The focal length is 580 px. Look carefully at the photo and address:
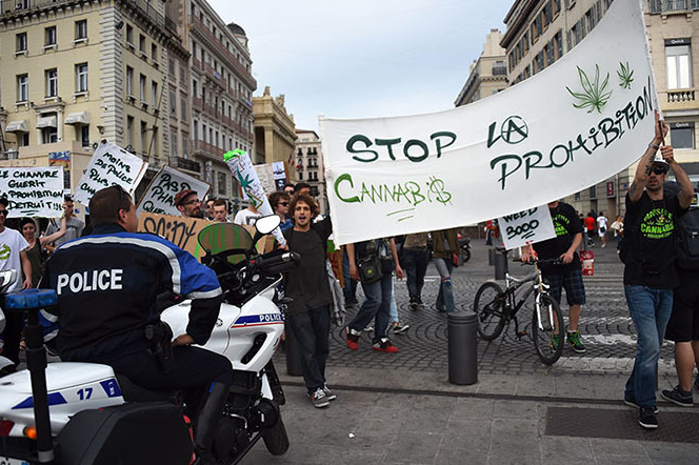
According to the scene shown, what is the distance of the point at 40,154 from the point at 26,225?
2765 cm

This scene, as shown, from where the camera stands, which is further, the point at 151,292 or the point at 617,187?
the point at 617,187

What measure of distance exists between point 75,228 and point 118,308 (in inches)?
278

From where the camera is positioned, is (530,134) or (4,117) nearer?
(530,134)

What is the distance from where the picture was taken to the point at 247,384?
3.23 metres

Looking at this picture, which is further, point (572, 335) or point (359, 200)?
point (572, 335)

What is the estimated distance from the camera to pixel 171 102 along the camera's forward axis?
141 ft

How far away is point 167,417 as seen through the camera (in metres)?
2.16

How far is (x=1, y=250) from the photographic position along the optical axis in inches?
251

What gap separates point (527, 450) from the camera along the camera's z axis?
12.2 feet

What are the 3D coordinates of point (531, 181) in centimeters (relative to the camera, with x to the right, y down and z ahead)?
(162, -46, 518)

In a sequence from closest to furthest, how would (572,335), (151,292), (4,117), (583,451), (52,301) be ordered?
(52,301), (151,292), (583,451), (572,335), (4,117)

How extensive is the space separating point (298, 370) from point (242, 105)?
196 feet

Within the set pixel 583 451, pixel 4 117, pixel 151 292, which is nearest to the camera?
pixel 151 292

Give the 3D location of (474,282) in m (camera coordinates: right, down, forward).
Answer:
(2.93, 1.17, 13.63)

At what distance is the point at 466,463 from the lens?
3572mm

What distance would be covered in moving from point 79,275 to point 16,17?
41.9 meters

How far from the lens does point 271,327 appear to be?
11.1ft

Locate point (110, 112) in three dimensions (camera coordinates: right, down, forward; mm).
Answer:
(-14285, -7189, 34574)

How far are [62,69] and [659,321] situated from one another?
3887cm

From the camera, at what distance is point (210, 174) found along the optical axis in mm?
50017

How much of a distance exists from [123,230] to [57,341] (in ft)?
1.82

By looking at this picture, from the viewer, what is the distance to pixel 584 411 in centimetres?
441
